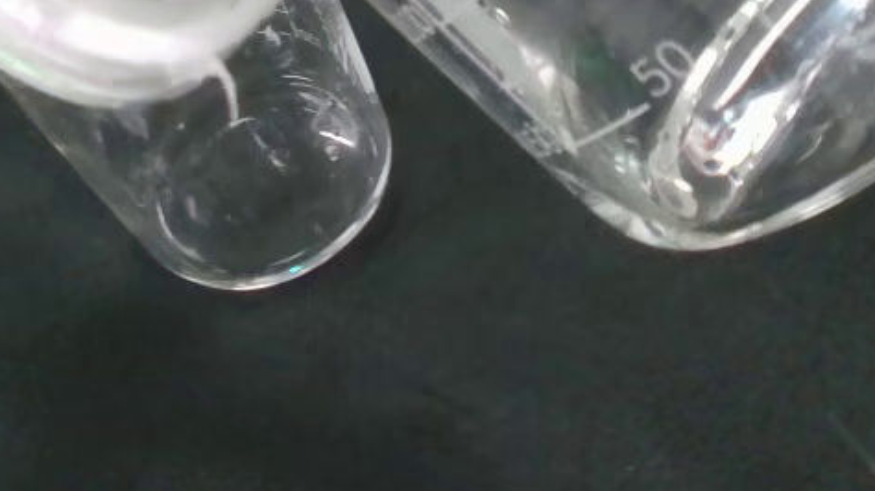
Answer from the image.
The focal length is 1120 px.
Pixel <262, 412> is 0 centimeters above the table.
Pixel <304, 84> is 2 centimeters above the table.
